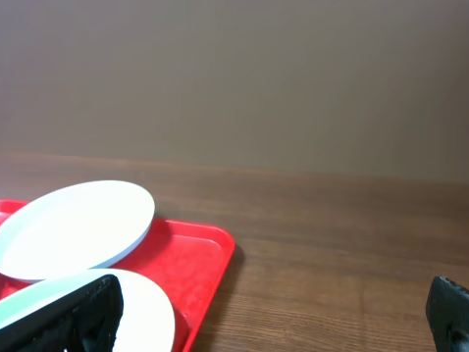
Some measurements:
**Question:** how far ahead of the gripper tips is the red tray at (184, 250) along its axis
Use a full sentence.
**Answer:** For the fingertips to be even with the red tray at (184, 250), the arm must advance 9.8in.

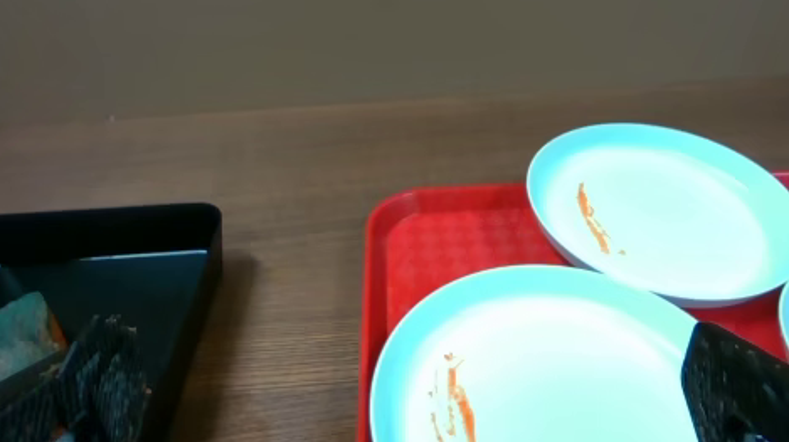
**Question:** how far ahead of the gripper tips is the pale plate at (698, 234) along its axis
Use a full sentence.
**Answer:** For the fingertips to be even with the pale plate at (698, 234), the arm must advance 9.8in.

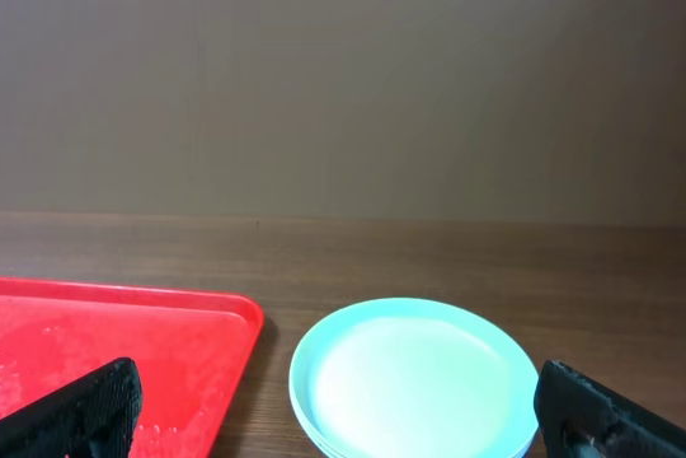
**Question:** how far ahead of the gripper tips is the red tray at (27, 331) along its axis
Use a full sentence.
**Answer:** For the fingertips to be even with the red tray at (27, 331), the arm must advance 9.3in.

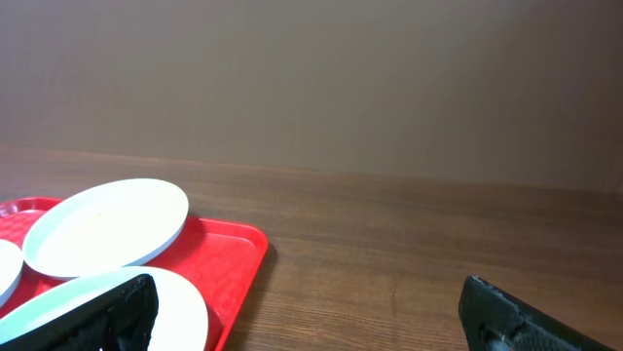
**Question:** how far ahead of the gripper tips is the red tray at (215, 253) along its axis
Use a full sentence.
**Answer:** For the fingertips to be even with the red tray at (215, 253), the arm must advance 9.4in.

